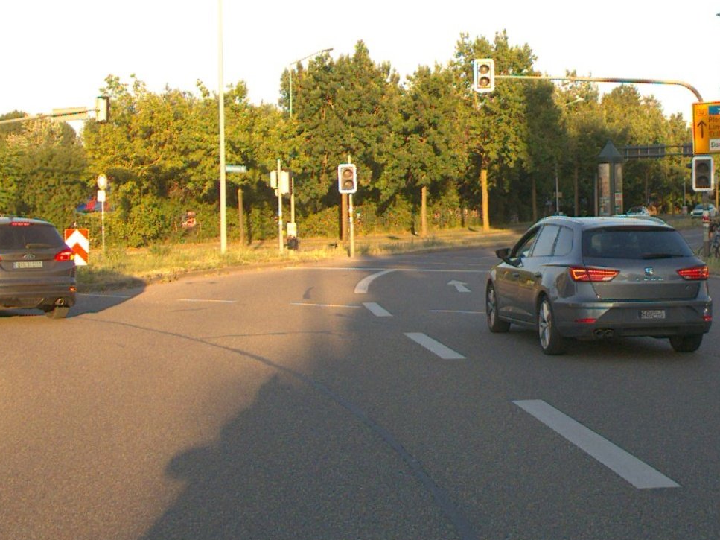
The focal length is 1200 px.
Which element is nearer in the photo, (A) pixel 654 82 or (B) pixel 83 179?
(A) pixel 654 82

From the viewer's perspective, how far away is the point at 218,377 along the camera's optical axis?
1113 centimetres

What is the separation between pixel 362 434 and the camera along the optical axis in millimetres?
8267

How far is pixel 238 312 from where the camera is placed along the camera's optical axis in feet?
62.7

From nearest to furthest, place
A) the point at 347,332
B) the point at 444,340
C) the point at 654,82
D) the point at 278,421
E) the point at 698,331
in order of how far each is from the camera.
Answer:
the point at 278,421 < the point at 698,331 < the point at 444,340 < the point at 347,332 < the point at 654,82

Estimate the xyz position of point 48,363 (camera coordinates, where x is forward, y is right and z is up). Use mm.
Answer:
(12616, -3138, -893)

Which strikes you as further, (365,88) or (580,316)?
(365,88)

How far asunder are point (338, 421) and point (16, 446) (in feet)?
7.04

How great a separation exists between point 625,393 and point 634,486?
11.1 ft

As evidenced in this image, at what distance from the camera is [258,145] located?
5916 cm

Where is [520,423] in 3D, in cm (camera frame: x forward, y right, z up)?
(849, 114, -103)

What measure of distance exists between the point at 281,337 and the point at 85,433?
6.40 m

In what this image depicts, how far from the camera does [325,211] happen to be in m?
78.6

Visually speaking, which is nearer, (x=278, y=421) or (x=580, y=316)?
(x=278, y=421)

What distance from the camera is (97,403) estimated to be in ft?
32.1

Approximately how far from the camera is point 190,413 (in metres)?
9.25

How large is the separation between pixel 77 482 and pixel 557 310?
22.0ft

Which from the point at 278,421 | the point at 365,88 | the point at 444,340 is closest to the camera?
the point at 278,421

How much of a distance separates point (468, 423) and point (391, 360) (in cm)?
375

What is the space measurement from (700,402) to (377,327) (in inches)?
281

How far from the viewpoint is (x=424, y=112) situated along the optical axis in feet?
252

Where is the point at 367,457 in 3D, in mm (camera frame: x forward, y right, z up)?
(7344, 48, -1076)

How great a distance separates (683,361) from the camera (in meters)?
11.8
